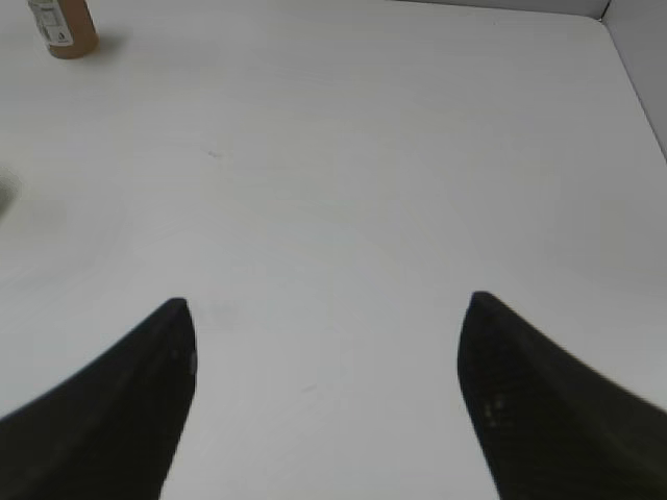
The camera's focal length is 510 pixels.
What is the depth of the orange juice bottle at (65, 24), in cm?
48.2
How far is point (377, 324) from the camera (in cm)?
35.5
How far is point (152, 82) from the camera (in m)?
0.506
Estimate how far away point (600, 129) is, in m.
0.486
